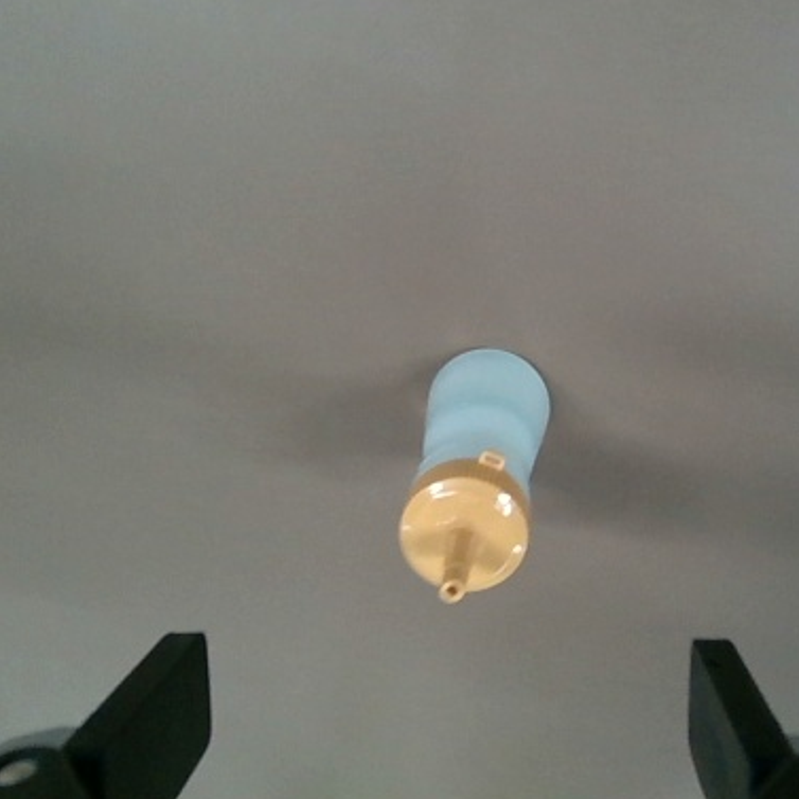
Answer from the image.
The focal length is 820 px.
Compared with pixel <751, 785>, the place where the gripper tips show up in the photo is higher.
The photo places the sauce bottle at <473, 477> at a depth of 0.34 metres.
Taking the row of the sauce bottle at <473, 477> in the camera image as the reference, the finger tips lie below it.
